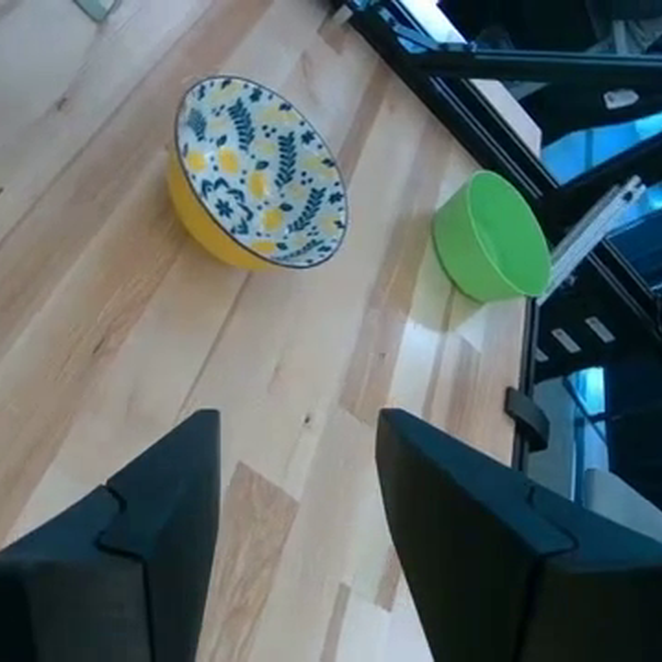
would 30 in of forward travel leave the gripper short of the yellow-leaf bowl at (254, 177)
Nope
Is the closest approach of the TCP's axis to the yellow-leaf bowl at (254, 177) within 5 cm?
Yep
